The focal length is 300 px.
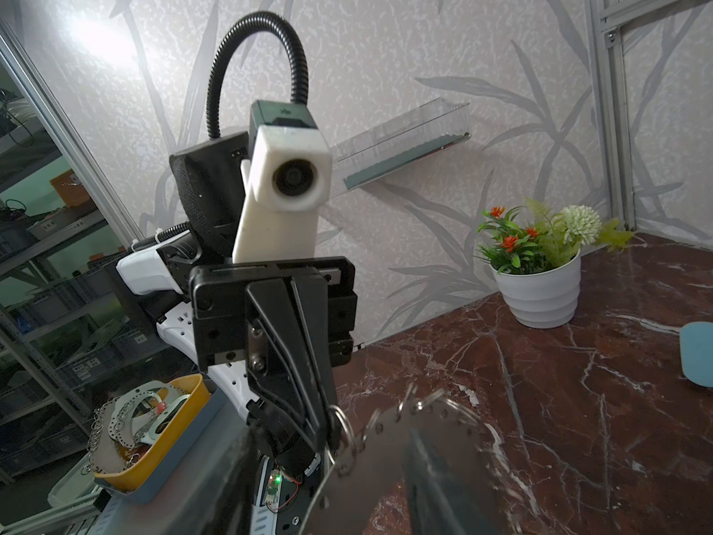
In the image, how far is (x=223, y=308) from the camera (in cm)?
15.9

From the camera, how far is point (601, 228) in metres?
0.509

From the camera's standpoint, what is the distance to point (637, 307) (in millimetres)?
529

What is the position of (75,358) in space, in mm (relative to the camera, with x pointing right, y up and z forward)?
(-2027, -612, 1964)

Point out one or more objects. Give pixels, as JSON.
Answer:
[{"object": "keyring", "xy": [442, 419]}]

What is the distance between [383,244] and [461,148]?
0.253m

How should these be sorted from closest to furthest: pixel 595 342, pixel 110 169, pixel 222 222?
pixel 222 222 → pixel 595 342 → pixel 110 169

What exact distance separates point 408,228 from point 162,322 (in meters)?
0.531

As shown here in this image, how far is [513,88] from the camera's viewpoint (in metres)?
0.648

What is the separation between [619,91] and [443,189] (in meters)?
0.350

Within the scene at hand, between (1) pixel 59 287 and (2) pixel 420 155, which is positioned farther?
(1) pixel 59 287

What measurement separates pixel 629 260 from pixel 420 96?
0.498 m

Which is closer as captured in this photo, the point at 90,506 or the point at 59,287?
the point at 90,506

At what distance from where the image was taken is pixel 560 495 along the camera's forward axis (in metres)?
0.351

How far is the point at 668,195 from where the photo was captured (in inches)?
25.38

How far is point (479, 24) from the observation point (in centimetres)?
60.4

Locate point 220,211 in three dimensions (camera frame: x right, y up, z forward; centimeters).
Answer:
(-10.2, 3.9, 21.5)

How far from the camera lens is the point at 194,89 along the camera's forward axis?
1.899 ft
